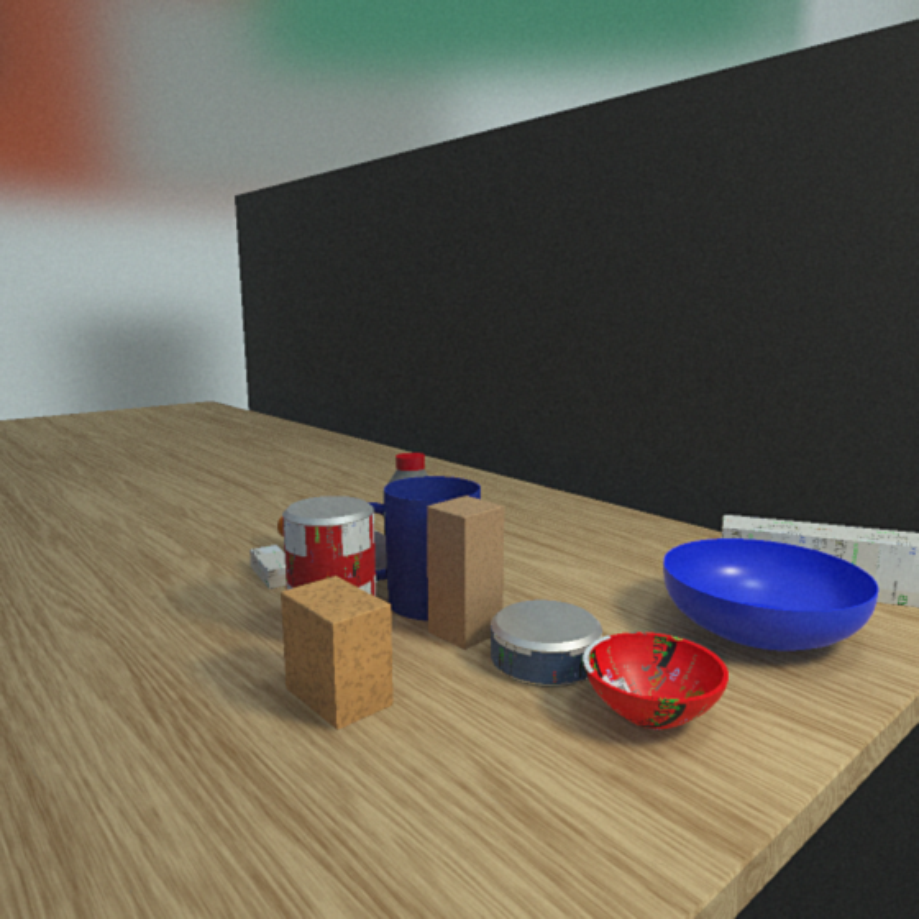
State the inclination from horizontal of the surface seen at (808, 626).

81°

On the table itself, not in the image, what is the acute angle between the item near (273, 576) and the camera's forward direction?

30°

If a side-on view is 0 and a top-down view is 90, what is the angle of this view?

12°

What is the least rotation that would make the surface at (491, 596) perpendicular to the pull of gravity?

90°

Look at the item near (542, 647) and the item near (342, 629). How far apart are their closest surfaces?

3.4 inches

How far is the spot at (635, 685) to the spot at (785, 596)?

8.8 inches

